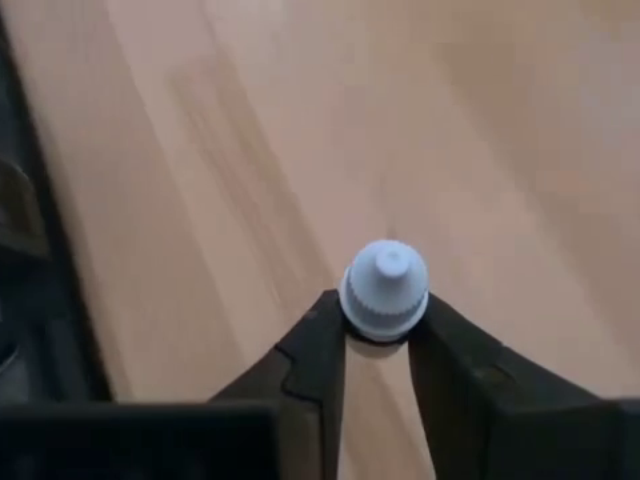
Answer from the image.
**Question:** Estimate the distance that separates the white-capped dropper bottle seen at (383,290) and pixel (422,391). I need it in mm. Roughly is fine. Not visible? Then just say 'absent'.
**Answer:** 27 millimetres

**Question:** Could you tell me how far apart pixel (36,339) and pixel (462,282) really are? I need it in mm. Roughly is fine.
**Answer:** 170 millimetres

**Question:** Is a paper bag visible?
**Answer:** no

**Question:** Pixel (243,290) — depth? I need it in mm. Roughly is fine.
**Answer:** 181 millimetres

